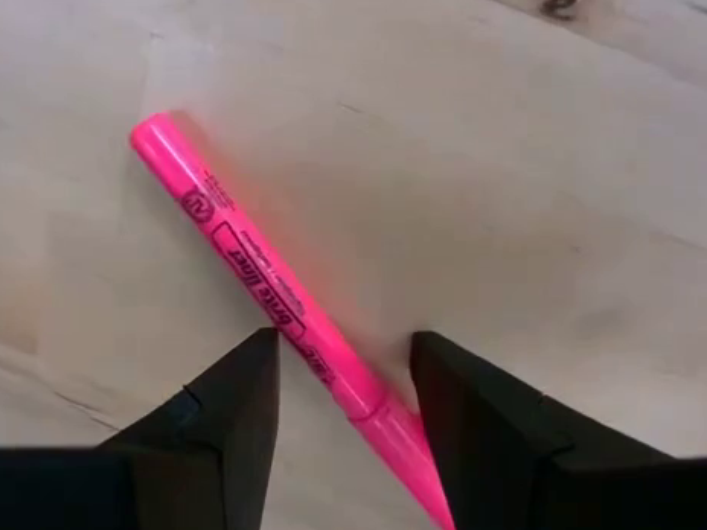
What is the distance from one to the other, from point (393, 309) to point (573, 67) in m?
0.05

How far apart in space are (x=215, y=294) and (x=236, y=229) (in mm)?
20

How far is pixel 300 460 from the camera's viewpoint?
4.70 inches

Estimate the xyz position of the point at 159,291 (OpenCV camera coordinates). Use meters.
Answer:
(-0.042, 0.006, 0.103)

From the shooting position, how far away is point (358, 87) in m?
0.08

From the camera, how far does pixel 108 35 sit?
0.08 m

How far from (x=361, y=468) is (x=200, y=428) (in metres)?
0.07

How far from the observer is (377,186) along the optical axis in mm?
88

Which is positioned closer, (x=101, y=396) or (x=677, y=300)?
(x=677, y=300)

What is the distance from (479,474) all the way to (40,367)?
0.352 ft

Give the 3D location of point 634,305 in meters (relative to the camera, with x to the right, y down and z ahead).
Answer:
(0.050, 0.007, 0.092)

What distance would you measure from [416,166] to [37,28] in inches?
2.81

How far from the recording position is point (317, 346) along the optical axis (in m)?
0.10

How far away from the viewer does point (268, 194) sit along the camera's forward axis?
9.1 cm

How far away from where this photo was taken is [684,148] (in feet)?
0.26

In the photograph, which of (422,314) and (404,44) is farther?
(422,314)

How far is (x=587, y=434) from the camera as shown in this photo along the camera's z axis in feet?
0.21

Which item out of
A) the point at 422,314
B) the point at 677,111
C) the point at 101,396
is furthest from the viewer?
the point at 101,396

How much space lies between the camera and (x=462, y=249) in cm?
9.1

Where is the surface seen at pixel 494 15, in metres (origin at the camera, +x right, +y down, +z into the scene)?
(0.021, -0.037, 0.075)

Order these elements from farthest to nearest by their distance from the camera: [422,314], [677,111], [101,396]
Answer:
[101,396]
[422,314]
[677,111]

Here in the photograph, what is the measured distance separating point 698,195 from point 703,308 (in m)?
0.02

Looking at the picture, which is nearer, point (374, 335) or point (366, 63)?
point (366, 63)
